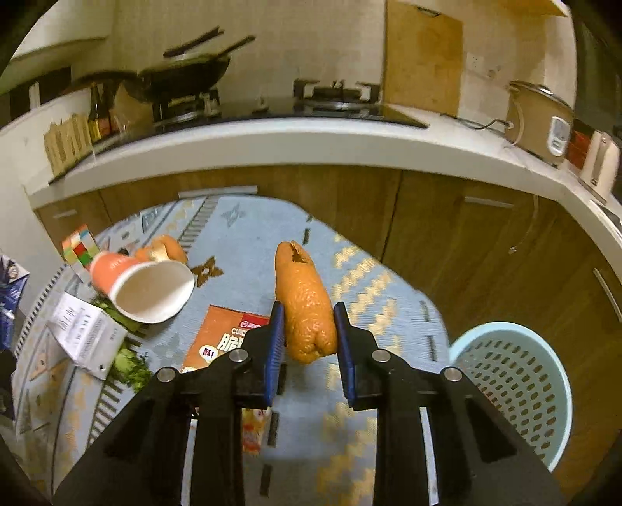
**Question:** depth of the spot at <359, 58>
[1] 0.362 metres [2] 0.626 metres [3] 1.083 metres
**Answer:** 2

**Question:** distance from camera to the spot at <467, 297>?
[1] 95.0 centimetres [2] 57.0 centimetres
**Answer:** 2

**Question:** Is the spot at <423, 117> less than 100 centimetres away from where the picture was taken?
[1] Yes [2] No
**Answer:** 1

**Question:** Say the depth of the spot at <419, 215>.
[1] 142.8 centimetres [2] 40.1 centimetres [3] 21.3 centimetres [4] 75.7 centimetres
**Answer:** 2

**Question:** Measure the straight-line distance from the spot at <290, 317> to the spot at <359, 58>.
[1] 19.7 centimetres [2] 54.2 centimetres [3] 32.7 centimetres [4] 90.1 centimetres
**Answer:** 4

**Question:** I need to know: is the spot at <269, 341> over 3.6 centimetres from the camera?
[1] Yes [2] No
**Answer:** 1

